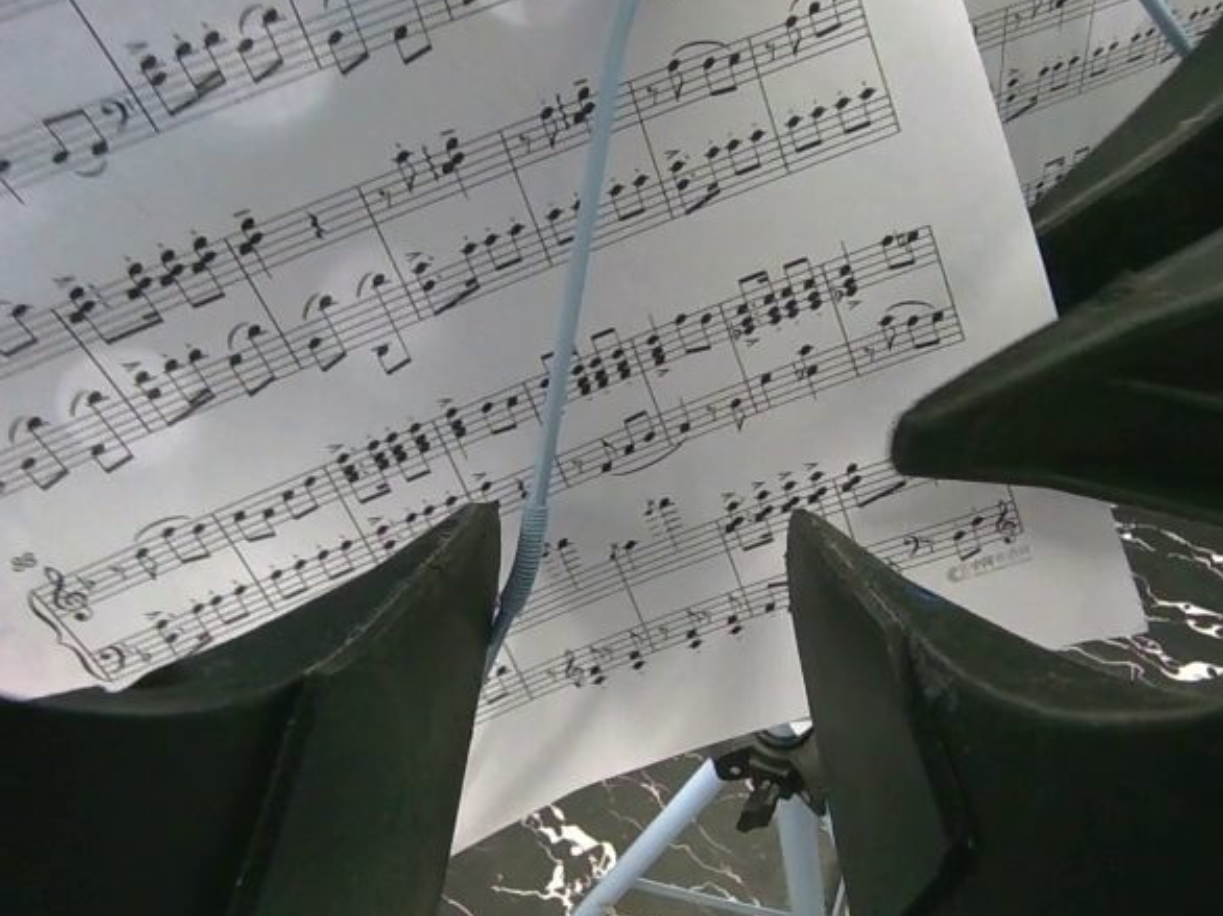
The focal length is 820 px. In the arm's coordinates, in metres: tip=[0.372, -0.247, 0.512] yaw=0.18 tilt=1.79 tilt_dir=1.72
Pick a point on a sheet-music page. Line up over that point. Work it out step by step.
Sheet-music page: at (819, 159)
Where the gripper would land: (684, 721)
Error right in the image ≈ 0.040 m
Error up in the image ≈ 0.041 m
Image right, in the arm's axes = (cos(yaw), sin(yaw)) = (cos(0.18), sin(0.18)) = (0.984, 0.179)
Image up, in the arm's axes = (-sin(yaw), cos(yaw)) = (-0.179, 0.984)
Move = error right × image right + error up × image up = 0.040 × (0.984, 0.179) + 0.041 × (-0.179, 0.984) = (0.032, 0.048) m
Goal = tip + move = (0.372, -0.247) + (0.032, 0.048) = (0.404, -0.199) m
Distance to move = √(0.032² + 0.048²) = 0.058 m
Lined up to begin with (within 0.02 m)? 0.058 ≥ 0.02, so no
